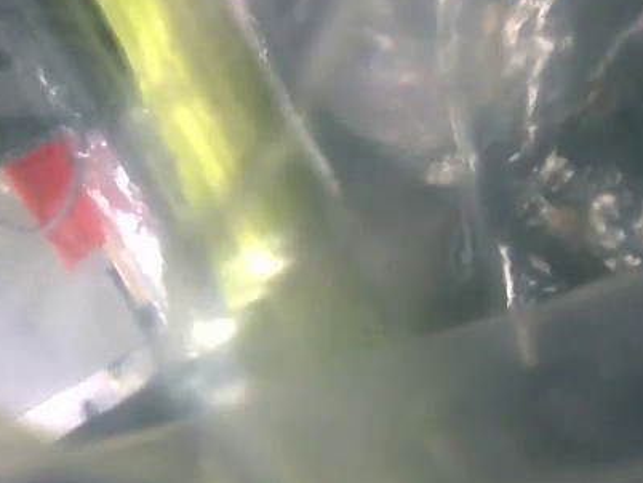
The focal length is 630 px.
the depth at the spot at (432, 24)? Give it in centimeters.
9.5

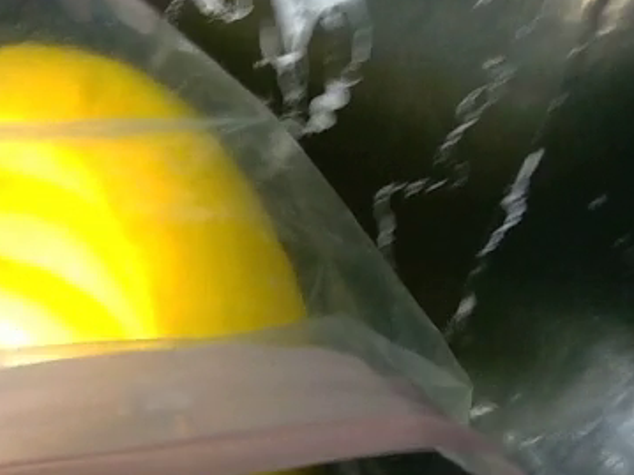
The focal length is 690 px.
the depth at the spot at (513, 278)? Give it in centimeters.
12.8

